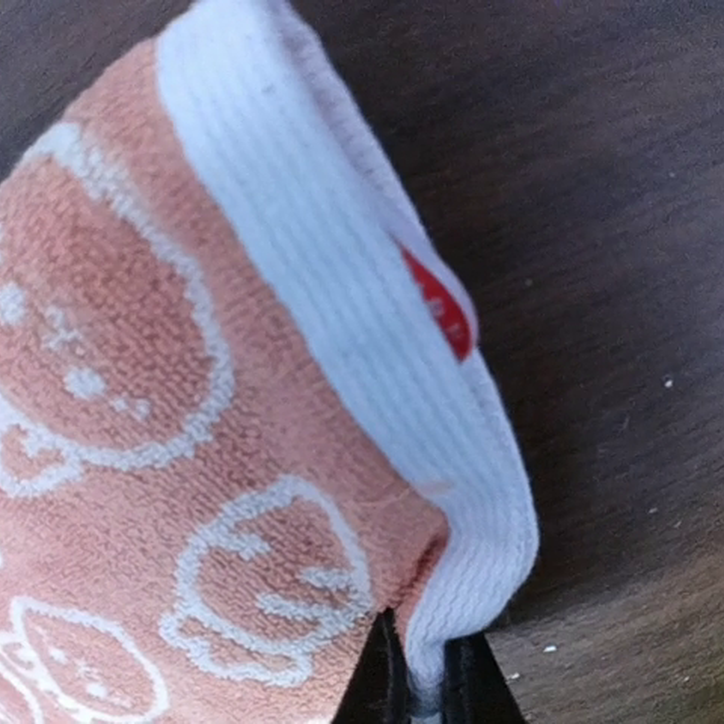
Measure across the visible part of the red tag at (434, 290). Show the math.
True size ≈ 1.4 cm
Edges: (415, 258), (469, 350)
Size in pixels = sqrt((469 - 415)^2 + (350 - 258)^2) = 107 px
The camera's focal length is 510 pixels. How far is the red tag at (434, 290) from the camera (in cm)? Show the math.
Distance from the camera = focal length * true size / size in pixels = 510 * 1.4 / 107 = 6.7 cm
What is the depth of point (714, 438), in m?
0.079
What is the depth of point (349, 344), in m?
0.068
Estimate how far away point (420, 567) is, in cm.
7.9
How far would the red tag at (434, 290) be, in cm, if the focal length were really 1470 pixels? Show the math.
Distance from the camera = focal length * true size / size in pixels = 1470 * 1.4 / 107 = 19.2 cm
